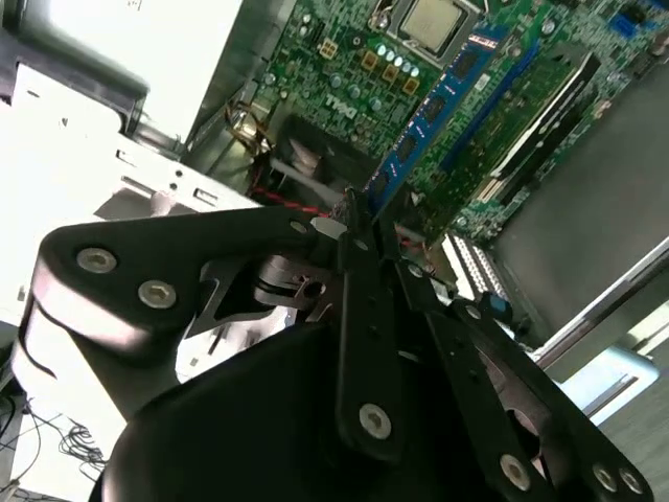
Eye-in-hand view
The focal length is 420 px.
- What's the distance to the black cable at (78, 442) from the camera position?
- 67.6 inches
